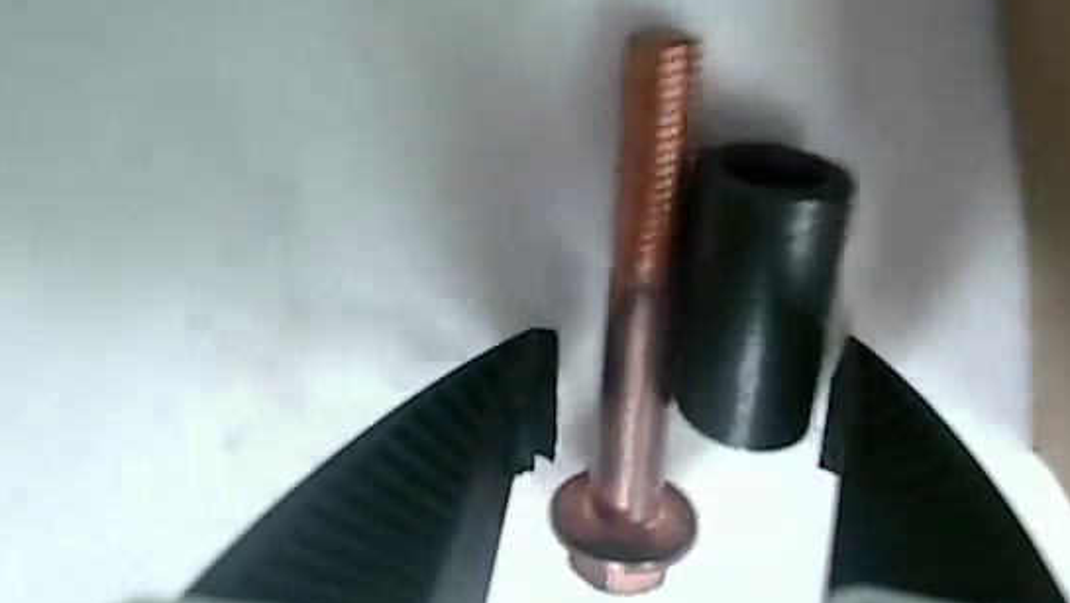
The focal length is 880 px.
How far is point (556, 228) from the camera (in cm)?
13.1
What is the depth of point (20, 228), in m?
0.13
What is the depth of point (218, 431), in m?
0.15
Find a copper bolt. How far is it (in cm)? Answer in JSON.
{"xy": [625, 525], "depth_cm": 14.0}
